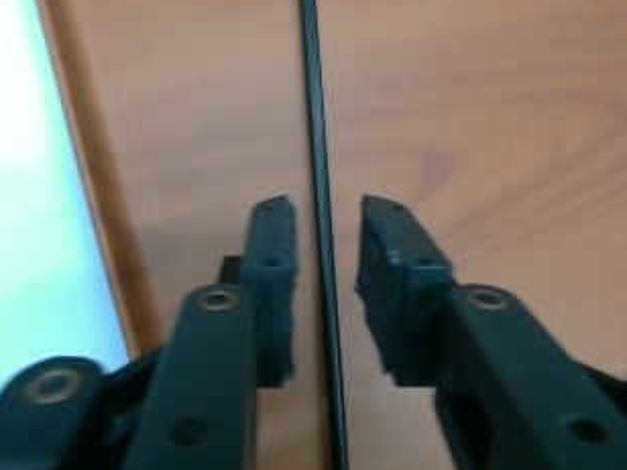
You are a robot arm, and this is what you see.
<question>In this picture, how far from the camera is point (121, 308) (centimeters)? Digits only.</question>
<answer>11.6</answer>
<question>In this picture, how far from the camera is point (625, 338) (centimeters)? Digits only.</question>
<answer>15.8</answer>
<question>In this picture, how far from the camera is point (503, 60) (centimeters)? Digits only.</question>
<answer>17.2</answer>
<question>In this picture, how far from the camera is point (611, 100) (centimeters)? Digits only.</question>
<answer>18.1</answer>
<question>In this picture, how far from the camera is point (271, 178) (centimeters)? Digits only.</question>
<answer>14.0</answer>
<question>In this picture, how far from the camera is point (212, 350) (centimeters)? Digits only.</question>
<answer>6.3</answer>
